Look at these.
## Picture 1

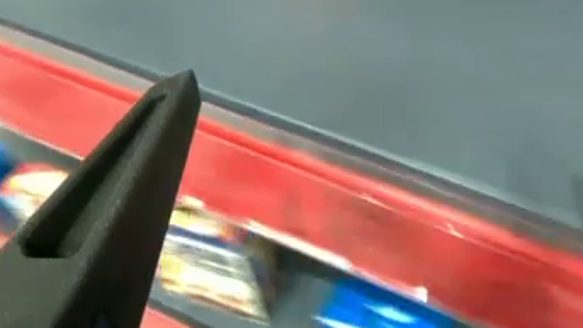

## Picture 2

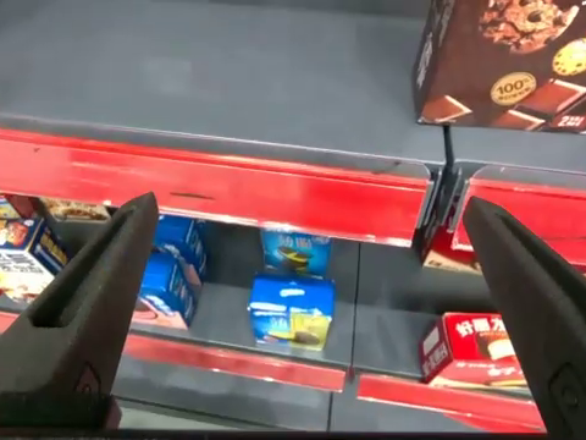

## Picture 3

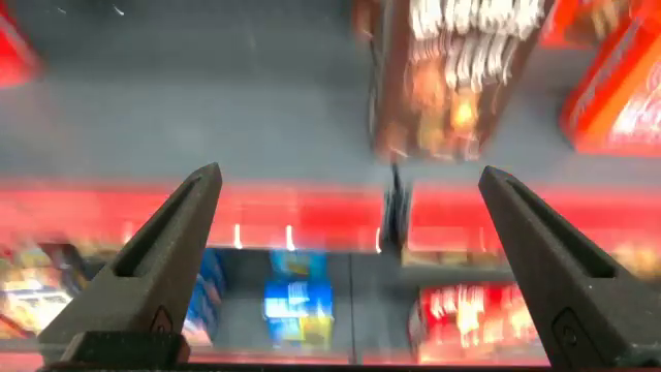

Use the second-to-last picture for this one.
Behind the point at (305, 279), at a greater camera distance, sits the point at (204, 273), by 4.4 inches.
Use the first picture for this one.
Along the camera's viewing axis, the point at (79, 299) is 3.0 inches out.
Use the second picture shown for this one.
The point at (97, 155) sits 8.6 inches from the camera.
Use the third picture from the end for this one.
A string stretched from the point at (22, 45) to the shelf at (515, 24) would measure 7.2 inches.
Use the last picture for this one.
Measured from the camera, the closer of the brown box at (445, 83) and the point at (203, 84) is the brown box at (445, 83).
